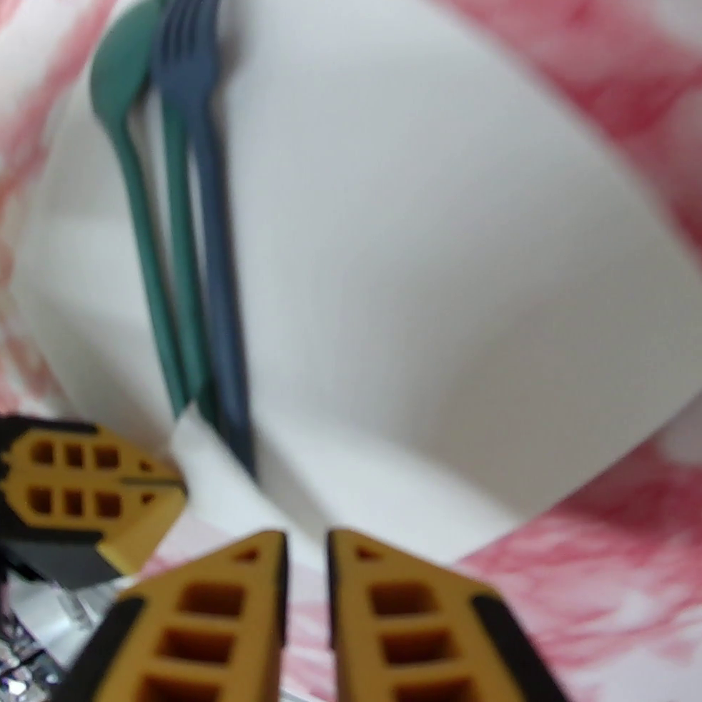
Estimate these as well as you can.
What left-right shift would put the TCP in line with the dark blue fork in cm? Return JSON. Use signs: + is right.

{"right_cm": -3.2}

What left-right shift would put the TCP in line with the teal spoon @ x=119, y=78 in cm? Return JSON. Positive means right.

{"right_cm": -5.7}

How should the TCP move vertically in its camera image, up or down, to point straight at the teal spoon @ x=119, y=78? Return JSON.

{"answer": "up"}

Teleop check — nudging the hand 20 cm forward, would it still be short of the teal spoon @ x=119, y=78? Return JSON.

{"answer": false}

